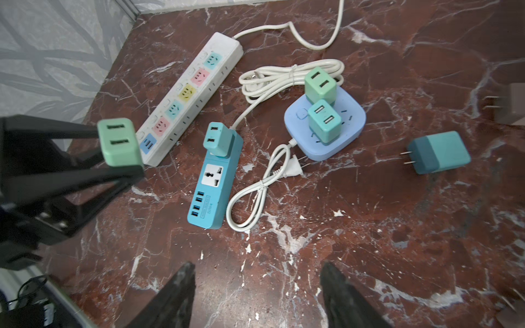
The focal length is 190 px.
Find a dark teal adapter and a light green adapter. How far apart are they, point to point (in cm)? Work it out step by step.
Dark teal adapter: at (437, 152), depth ≈ 22.4 cm
Light green adapter: at (319, 85), depth ≈ 24.4 cm
Offset across the image ≈ 16.0 cm
Depth offset = 24.4 − 22.4 = 2.0 cm
Straight-line distance = √(offset across the image² + depth offset²) = √(16.0² + 2.0²) = 16.1 cm
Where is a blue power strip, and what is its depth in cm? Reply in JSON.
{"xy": [216, 182], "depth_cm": 31.0}
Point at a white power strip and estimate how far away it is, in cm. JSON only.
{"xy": [193, 93], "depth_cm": 38.1}
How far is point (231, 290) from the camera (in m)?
0.28
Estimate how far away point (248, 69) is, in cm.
39.3
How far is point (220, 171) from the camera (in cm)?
31.6
